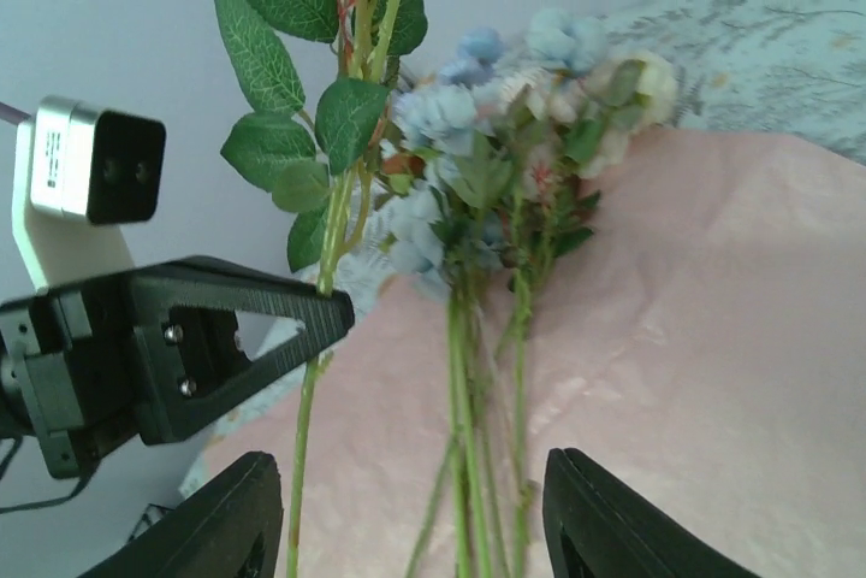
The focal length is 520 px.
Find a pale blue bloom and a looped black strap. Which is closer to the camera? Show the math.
Pale blue bloom: at (567, 42), depth ≈ 37.6 cm
Looped black strap: at (40, 505), depth ≈ 59.1 cm
Compare the depths: 37.6 < 59.1
Answer: pale blue bloom
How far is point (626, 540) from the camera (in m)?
0.063
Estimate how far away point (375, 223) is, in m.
0.675
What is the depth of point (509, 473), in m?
0.363
